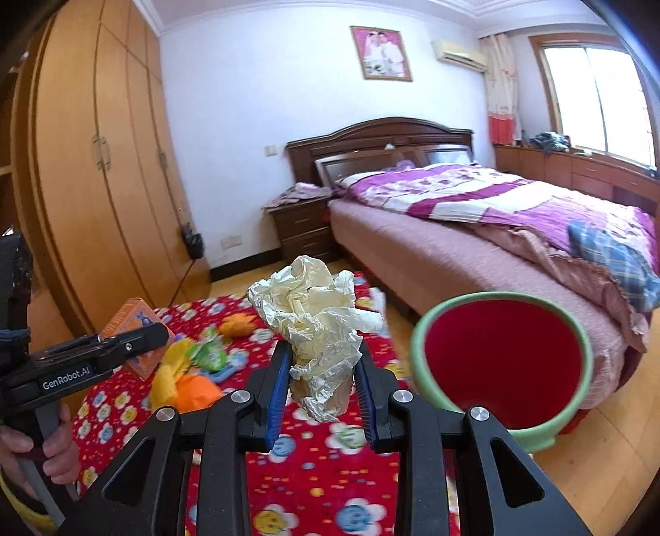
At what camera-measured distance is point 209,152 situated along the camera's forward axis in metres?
1.693

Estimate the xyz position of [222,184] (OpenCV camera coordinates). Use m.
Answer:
(-0.822, -0.783, 1.831)

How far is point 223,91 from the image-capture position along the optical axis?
1.515m

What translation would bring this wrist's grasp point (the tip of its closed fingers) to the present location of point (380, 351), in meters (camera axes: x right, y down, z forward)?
(0.070, 0.052, 0.180)

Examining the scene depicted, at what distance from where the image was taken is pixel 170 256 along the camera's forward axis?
1233 mm

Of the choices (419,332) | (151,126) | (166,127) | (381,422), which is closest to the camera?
(381,422)

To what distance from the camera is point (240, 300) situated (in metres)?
0.518

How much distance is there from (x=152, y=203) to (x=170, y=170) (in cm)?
52.9

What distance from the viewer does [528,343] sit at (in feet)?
0.952

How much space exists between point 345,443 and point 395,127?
2.471m

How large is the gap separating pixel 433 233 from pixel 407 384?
81.8 cm

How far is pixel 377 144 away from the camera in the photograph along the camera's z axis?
201.1 centimetres

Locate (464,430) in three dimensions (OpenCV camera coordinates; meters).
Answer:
(0.043, 0.046, 0.060)

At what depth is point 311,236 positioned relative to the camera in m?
1.855

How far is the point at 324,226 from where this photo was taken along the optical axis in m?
1.858

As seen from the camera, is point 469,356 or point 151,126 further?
point 151,126

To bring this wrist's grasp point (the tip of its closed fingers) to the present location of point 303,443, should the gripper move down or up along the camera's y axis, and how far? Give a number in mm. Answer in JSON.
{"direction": "down", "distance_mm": 124}

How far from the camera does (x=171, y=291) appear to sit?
113.0 cm

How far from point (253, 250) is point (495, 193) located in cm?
188.3

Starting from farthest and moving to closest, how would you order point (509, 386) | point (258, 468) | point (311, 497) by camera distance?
point (509, 386)
point (258, 468)
point (311, 497)

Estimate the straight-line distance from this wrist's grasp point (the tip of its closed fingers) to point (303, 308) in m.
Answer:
0.031

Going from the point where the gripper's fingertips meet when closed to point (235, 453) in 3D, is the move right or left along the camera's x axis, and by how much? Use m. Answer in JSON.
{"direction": "left", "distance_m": 0.023}

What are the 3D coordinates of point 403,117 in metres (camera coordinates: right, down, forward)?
(0.743, -1.552, 1.959)

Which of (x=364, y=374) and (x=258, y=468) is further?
(x=258, y=468)

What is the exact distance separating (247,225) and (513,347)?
2031mm

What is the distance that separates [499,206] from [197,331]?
4.189 feet

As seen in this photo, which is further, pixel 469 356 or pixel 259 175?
pixel 259 175
